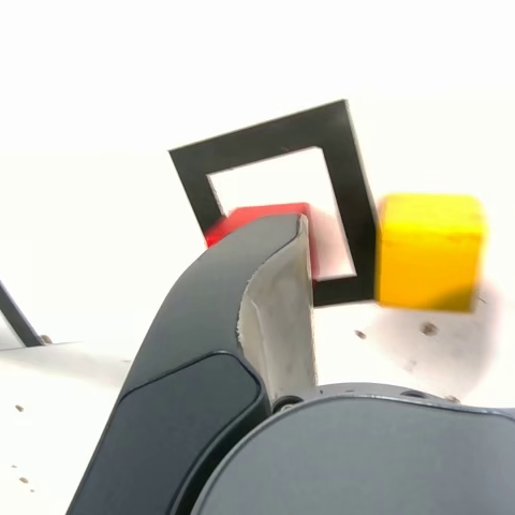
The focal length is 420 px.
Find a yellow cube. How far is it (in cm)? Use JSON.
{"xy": [429, 241], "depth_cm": 16.4}
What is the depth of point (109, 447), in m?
0.06
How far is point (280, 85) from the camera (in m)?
0.19
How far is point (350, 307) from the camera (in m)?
0.23
